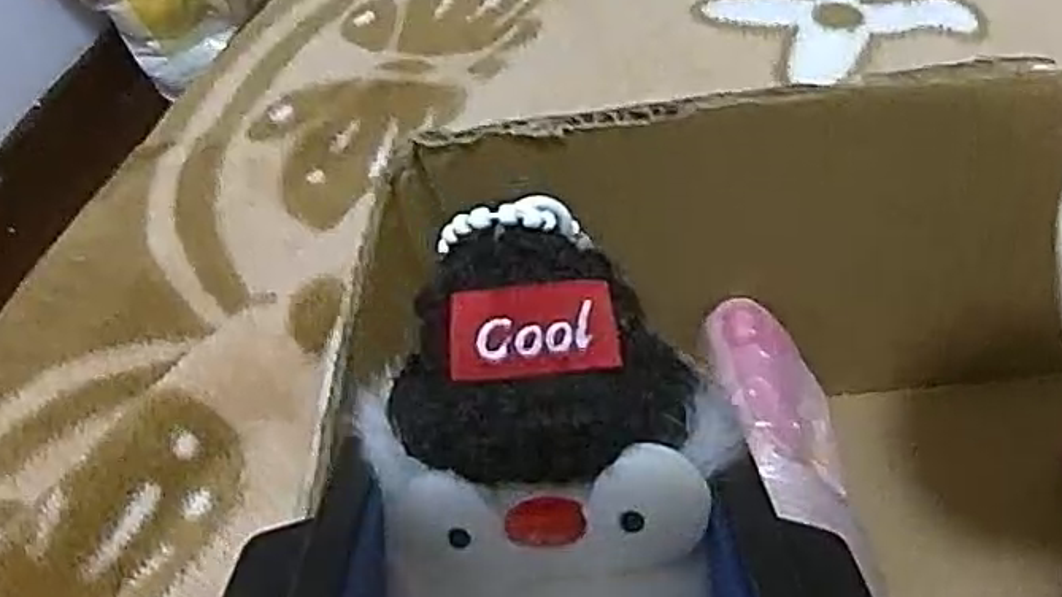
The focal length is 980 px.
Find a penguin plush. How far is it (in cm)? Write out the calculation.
Position in the image: (542, 446)
Endpoints: (370, 468), (710, 507)
Size in pixels = sqrt((710 - 370)^2 + (507 - 468)^2) = 342 px
Physical size: about 3.9 cm
Distance from the camera = focal length * physical size / size in pixels = 980 * 3.9 / 342 = 11.2 cm
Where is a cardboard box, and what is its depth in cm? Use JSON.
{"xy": [894, 210], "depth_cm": 19.5}
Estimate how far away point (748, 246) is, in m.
0.206
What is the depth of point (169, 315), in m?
0.343
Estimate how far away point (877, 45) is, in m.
0.358
